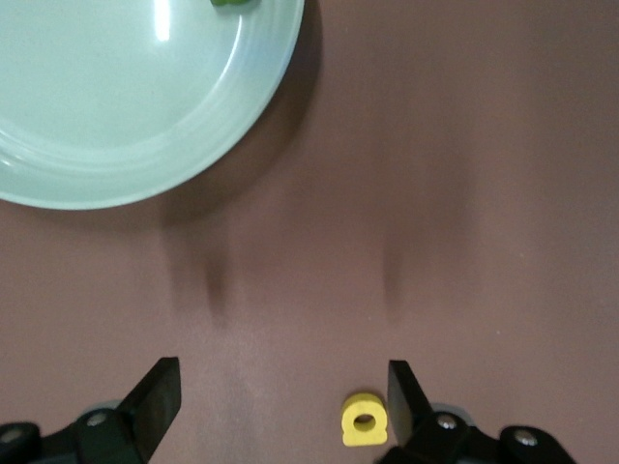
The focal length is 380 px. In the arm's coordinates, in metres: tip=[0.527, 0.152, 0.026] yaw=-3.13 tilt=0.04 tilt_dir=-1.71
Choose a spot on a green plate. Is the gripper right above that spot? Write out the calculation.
Green plate: pixel (115, 116)
Going straight down, the gripper lands at: (290, 342)
Error right in the picture ≈ -0.080 m
Error up in the picture ≈ 0.115 m
Picture right, in the arm's axes = (cos(yaw), sin(yaw)) = (cos(-3.13), sin(-3.13)) = (-1.000, -0.012)
Picture up, in the arm's axes = (-sin(yaw), cos(yaw)) = (0.012, -1.000)
Move = error right × picture right + error up × picture up = -0.080 × (-1.000, -0.012) + 0.115 × (0.012, -1.000) = (0.081, -0.114) m
Goal = tip + move = (0.527, 0.152) + (0.081, -0.114) = (0.608, 0.038) m
Distance to move = √(0.081² + (-0.114)²) = 0.140 m
Lined up (within 0.02 m)? 0.140 ≥ 0.02, so no
